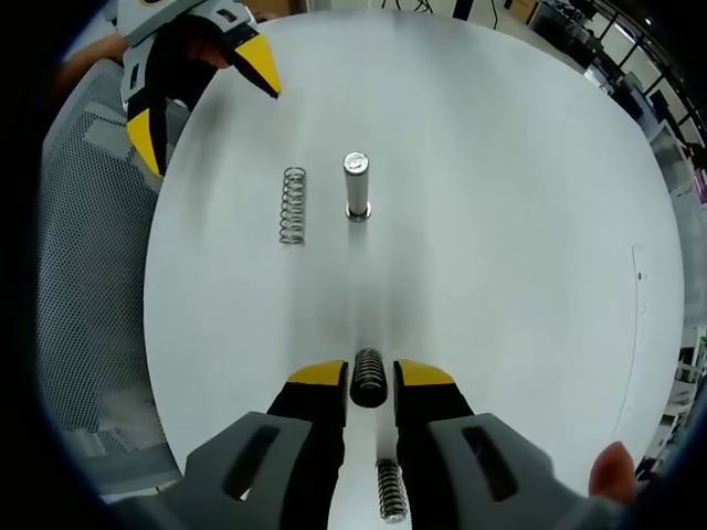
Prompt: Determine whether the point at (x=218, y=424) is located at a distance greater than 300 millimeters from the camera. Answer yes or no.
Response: no

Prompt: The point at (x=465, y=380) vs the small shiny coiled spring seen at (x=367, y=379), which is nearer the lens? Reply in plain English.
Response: Comparing the point at (x=465, y=380) and the small shiny coiled spring seen at (x=367, y=379), the smaller distance from the camera belongs to the small shiny coiled spring seen at (x=367, y=379).

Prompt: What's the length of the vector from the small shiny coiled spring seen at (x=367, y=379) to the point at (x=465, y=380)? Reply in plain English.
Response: Between the small shiny coiled spring seen at (x=367, y=379) and the point at (x=465, y=380), the distance is 74 millimeters.

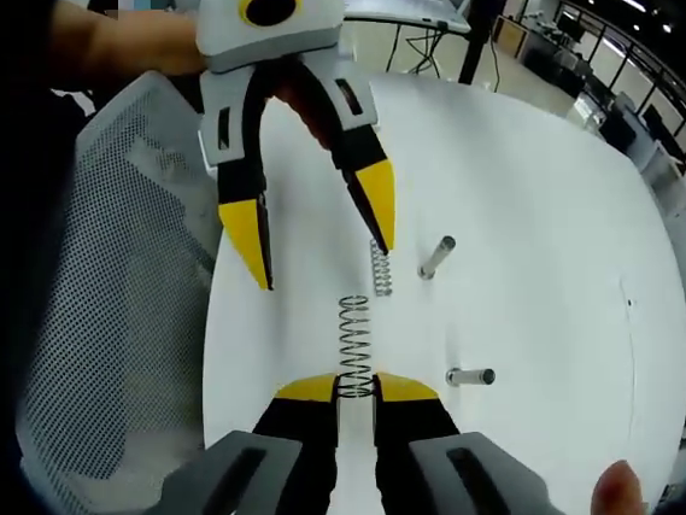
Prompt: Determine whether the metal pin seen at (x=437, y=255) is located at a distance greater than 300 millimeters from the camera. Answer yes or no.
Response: no

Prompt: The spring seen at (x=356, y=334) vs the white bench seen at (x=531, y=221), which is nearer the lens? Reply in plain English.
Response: Comparing the spring seen at (x=356, y=334) and the white bench seen at (x=531, y=221), the smaller distance from the camera belongs to the spring.

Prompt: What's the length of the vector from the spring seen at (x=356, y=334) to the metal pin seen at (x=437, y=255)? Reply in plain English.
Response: Between the spring seen at (x=356, y=334) and the metal pin seen at (x=437, y=255), the distance is 90 millimeters.

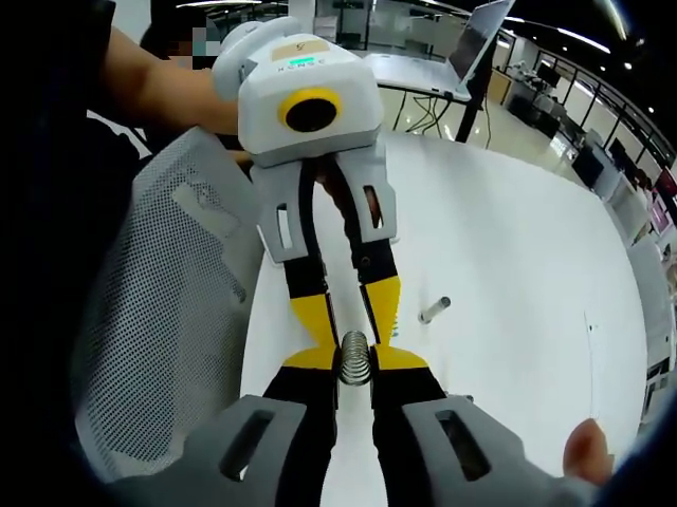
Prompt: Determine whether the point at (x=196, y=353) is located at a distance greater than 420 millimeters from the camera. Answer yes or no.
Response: no

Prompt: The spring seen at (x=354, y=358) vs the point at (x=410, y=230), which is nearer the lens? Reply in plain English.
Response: Comparing the spring seen at (x=354, y=358) and the point at (x=410, y=230), the smaller distance from the camera belongs to the spring seen at (x=354, y=358).

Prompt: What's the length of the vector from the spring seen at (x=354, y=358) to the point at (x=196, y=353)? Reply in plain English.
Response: Between the spring seen at (x=354, y=358) and the point at (x=196, y=353), the distance is 190 millimeters.

